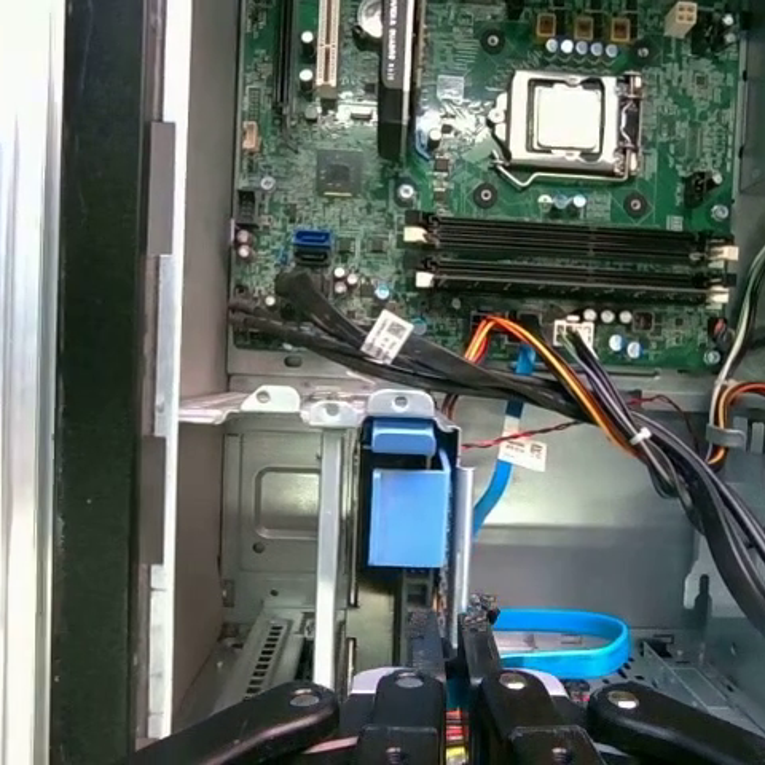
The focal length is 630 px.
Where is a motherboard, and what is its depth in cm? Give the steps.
Position in the image: (459, 160)
Opposite edges: (236, 176), (732, 186)
Span in the image = √((732 − 236)² + (186 − 176)²) = 496 px
Real span ≈ 24.4 cm
Distance from the camera = focal length × real span / span in the image = 630 × 24.4 / 496 = 31.0 cm
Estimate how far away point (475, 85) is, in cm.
30.4
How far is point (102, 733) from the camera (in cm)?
15.1
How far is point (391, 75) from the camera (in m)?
0.235
